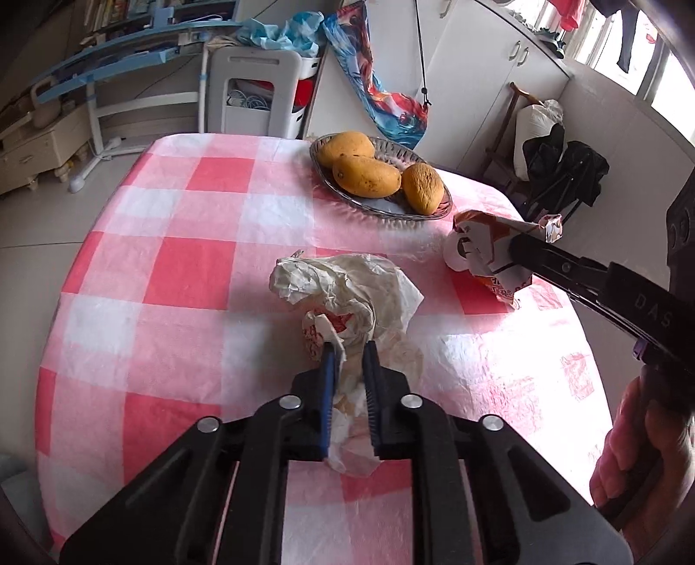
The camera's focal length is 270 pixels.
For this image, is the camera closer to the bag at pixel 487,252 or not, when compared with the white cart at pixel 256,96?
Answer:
Yes.
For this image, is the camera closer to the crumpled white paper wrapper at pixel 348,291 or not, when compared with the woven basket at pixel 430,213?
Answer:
Yes.
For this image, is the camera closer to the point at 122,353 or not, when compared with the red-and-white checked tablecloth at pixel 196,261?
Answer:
Yes.
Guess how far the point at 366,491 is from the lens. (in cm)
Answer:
It's 10.5 cm away.
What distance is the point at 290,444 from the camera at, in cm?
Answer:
The point at 290,444 sits about 6.4 cm away.
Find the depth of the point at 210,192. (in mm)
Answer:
Roughly 194 mm from the viewpoint.
